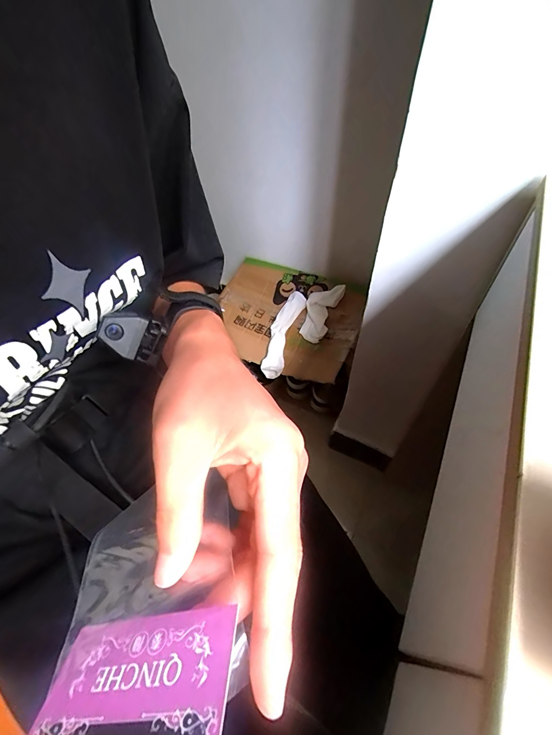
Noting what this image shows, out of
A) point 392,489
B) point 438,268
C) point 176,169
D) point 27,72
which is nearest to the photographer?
point 27,72

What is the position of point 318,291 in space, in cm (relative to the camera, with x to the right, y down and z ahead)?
(12.4, -22.4, 95.7)

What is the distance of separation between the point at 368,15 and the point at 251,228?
2.120 ft

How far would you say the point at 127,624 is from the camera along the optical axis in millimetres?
128

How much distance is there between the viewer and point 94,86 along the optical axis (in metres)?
0.17

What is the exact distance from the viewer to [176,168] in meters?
0.24

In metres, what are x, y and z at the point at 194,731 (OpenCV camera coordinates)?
(-0.023, 0.104, 0.093)

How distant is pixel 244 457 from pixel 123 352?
0.461ft

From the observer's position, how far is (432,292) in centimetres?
59.8

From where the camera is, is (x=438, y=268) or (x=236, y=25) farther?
(x=236, y=25)

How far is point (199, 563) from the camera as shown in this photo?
14.1 centimetres

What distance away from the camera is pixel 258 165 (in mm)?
1010

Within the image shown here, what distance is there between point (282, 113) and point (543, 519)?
3.499ft

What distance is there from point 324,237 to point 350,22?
0.46m

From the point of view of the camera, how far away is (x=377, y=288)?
26.71 inches

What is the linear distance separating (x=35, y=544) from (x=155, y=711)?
0.24 metres

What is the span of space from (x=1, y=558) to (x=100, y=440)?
4.48 inches

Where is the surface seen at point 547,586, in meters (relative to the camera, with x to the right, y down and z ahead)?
(0.108, 0.087, 0.130)

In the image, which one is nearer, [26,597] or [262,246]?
[26,597]

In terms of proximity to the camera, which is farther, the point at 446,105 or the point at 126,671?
the point at 446,105

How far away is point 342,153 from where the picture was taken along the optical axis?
0.80 m

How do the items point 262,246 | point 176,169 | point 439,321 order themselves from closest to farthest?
point 176,169 → point 439,321 → point 262,246

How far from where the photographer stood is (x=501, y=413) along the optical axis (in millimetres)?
448
